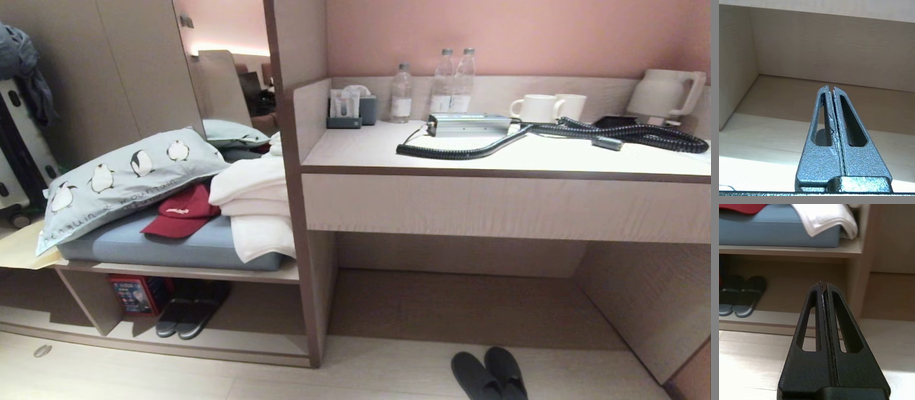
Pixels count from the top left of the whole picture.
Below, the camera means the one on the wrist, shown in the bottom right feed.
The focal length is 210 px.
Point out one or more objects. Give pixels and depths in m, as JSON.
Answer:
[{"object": "shoe shelf", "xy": [779, 319], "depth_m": 0.911}]

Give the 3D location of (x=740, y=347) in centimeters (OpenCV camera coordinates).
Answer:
(-33.3, 19.8, 88.5)

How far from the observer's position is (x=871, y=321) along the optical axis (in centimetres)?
100.6

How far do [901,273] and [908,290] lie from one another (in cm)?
15.3

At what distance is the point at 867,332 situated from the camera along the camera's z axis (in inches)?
37.57

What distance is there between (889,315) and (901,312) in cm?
6.6

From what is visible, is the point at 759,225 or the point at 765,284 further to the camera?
the point at 765,284

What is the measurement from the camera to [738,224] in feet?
2.060

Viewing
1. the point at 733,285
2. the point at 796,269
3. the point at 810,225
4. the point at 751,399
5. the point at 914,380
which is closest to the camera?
the point at 810,225

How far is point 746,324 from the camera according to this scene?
90.8 centimetres

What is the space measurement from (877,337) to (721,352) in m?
0.690

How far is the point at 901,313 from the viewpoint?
3.421 feet

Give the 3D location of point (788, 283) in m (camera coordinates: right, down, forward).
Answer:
(-0.154, -0.101, 1.097)

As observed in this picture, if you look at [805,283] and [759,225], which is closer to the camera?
[759,225]

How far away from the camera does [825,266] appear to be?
47.79 inches

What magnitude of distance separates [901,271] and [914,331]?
0.450 m

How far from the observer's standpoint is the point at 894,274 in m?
1.270

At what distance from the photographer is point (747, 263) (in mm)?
1224
